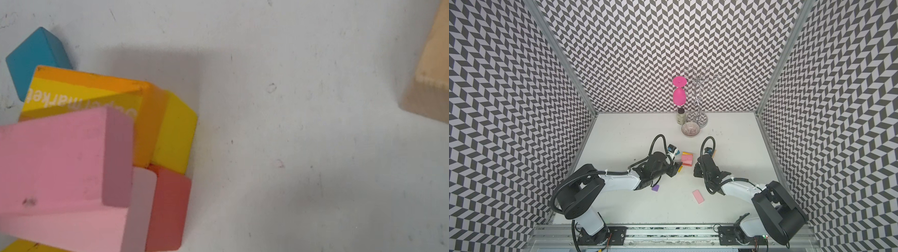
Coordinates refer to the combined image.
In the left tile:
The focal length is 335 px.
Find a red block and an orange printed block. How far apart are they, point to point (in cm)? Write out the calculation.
Red block: pixel (168, 206), depth ≈ 13.6 cm
Orange printed block: pixel (94, 91), depth ≈ 12.8 cm
Offset in the image plane ≈ 5.0 cm
Depth offset = 13.6 − 12.8 = 0.8 cm
Straight-line distance = √(offset in the image plane² + depth offset²) = √(5.0² + 0.8²) = 5.1 cm
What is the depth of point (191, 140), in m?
0.155
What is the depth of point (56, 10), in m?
0.206
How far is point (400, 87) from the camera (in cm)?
13.2
